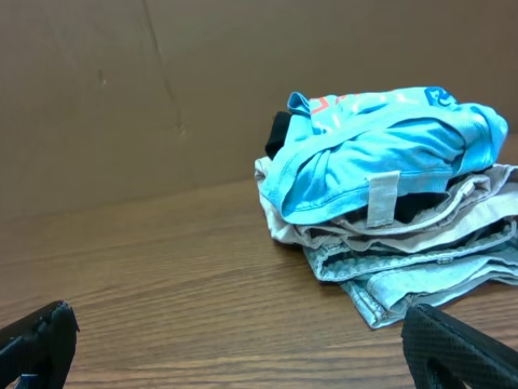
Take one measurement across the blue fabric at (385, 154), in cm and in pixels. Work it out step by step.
True span ≈ 20.2 cm
Opposite edges: (273, 160), (500, 149)
Apparent span = √((500 − 273)² + (160 − 149)²) = 227 px
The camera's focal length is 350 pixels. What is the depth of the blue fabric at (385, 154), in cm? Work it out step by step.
Distance = focal length × true span ÷ apparent span = 350 × 20.2 ÷ 227 = 31.1 cm
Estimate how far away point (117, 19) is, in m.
0.512
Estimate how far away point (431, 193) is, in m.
0.321
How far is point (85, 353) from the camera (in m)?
0.343
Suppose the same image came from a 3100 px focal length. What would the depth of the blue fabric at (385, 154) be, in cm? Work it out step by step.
Distance = focal length × true span ÷ apparent span = 3100 × 20.2 ÷ 227 = 275.9 cm
